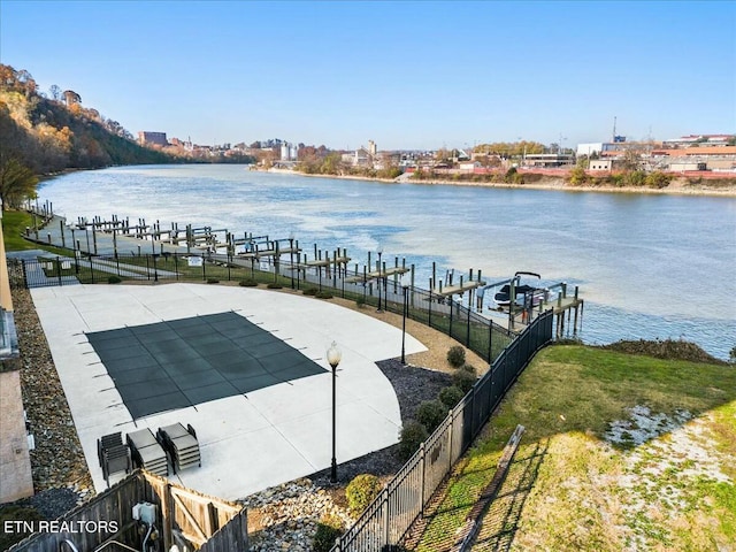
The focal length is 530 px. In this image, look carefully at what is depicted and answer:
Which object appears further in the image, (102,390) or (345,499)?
(102,390)

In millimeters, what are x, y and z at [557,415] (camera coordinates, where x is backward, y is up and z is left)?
(-10883, -2852, -3861)

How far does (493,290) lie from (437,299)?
1173 cm

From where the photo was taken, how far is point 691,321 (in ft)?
90.1

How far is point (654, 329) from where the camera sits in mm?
26000

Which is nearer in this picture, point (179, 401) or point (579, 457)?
point (579, 457)

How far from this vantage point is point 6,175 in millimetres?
53062

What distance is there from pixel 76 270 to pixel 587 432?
24.6 m

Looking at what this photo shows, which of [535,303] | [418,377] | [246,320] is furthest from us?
[535,303]

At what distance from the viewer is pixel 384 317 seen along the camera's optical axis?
19969 mm

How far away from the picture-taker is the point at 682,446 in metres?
9.40

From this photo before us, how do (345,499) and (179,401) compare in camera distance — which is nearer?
(345,499)

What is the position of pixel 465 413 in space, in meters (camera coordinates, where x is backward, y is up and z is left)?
(-9.62, -2.48, -1.75)

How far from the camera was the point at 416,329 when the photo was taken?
19.1 m

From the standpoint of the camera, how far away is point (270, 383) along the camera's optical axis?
13.7 m

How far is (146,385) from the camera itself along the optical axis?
1336 centimetres

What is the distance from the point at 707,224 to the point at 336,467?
67881mm

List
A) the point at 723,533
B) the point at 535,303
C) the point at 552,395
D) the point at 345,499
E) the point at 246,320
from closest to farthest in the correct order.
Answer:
the point at 723,533, the point at 345,499, the point at 552,395, the point at 246,320, the point at 535,303

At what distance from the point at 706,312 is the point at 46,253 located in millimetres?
38790

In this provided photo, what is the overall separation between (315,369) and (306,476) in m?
5.20

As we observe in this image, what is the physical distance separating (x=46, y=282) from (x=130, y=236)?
33.3m

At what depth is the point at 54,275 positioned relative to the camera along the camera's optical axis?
25.1 metres

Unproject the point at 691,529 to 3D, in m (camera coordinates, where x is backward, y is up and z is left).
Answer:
(-7.35, -3.50, -4.46)
